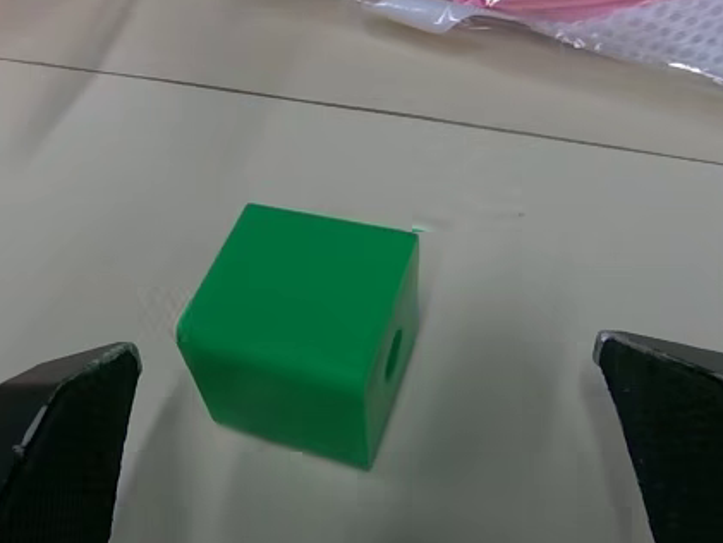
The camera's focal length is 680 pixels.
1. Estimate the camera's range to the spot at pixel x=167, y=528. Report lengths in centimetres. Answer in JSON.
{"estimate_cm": 10.3}
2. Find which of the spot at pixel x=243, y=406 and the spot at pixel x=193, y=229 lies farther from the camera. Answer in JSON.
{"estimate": "spot at pixel x=193, y=229"}
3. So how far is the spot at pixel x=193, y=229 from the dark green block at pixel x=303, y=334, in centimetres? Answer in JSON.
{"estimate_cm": 6.5}
